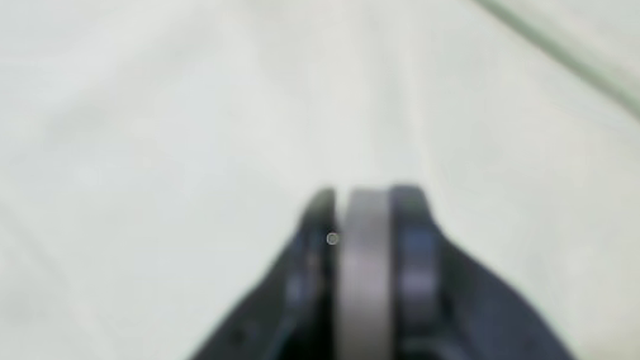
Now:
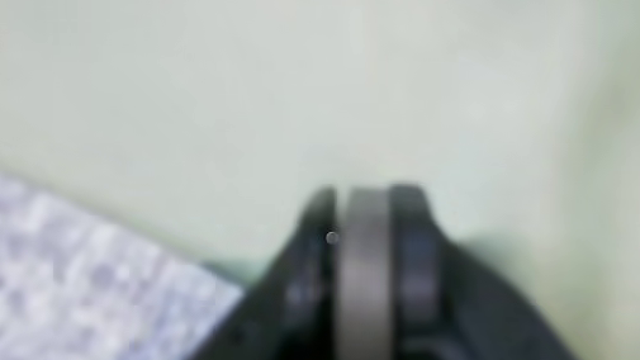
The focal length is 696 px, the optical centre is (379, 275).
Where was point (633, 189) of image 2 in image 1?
out of view
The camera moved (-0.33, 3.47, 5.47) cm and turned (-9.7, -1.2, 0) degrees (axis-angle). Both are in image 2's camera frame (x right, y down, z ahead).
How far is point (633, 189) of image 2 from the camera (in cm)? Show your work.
In image 1: out of view, so can't triangulate
Depth by eye ≈ 14.3 cm
